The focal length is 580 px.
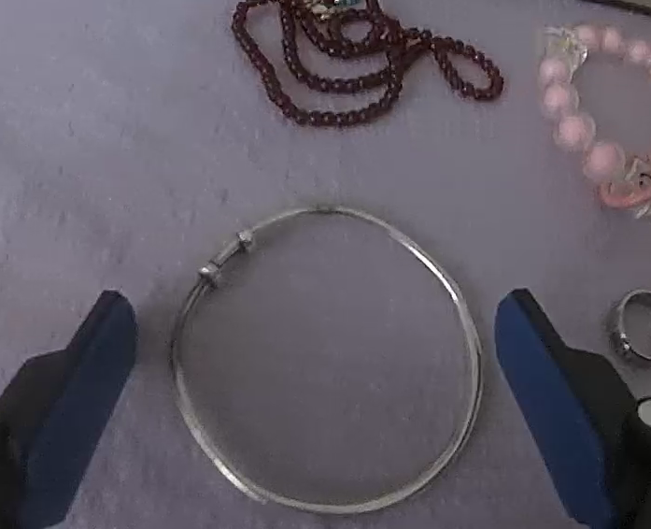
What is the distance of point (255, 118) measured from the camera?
15.3 cm

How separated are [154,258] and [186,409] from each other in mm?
37

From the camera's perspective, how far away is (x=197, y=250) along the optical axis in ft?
0.44

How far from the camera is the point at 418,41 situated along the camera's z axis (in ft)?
0.57

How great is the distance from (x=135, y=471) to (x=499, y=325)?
0.268 feet

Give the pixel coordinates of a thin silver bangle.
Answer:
(325, 359)

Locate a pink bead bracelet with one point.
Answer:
[633, 129]

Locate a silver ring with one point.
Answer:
(641, 326)

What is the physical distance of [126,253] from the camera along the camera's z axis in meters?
0.13

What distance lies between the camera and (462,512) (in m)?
0.11

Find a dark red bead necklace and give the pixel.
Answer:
[358, 61]

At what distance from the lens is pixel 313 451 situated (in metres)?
0.12

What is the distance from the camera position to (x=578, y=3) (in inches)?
7.95

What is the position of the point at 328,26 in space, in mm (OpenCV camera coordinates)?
(1, -75, 172)

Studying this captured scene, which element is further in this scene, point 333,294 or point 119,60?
point 119,60

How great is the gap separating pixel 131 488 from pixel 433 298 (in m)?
0.08

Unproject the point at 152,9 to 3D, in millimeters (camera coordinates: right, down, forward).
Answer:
(-57, -81, 168)

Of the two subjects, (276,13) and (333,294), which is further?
(276,13)

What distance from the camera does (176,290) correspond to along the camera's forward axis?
12.9 cm

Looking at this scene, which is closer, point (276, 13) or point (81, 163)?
point (81, 163)
